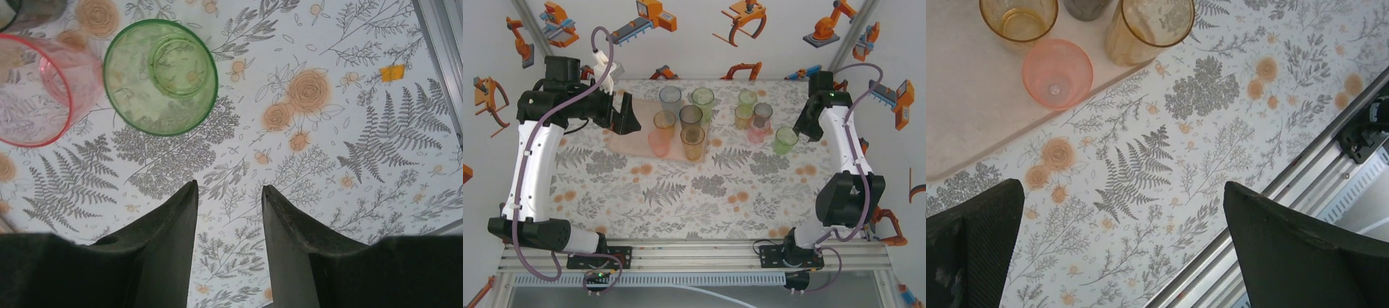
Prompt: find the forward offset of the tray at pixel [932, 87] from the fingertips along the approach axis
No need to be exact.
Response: 24 centimeters

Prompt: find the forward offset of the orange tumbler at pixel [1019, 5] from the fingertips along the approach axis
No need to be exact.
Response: 34 centimeters

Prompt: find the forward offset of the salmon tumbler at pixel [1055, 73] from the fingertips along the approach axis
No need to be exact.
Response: 28 centimeters

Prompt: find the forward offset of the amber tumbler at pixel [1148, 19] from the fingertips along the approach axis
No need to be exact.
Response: 31 centimeters

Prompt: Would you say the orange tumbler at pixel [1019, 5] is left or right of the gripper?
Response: left

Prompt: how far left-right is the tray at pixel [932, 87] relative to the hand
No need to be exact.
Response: 24 centimeters left

